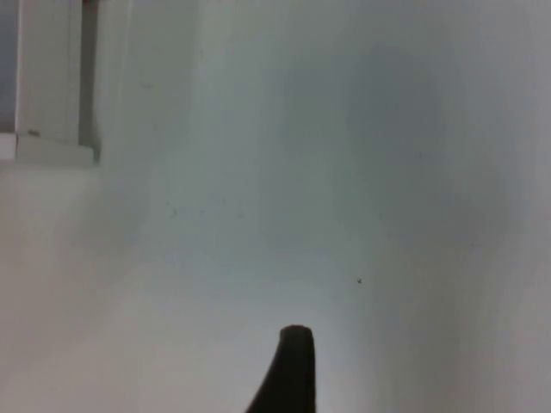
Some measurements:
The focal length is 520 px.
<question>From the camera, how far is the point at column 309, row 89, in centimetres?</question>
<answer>30.7</answer>
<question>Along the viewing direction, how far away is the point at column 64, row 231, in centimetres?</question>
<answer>31.8</answer>
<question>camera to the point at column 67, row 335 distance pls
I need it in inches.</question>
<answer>12.4</answer>
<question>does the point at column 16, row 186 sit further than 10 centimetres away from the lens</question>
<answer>yes</answer>
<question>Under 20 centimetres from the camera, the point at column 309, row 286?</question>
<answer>no</answer>
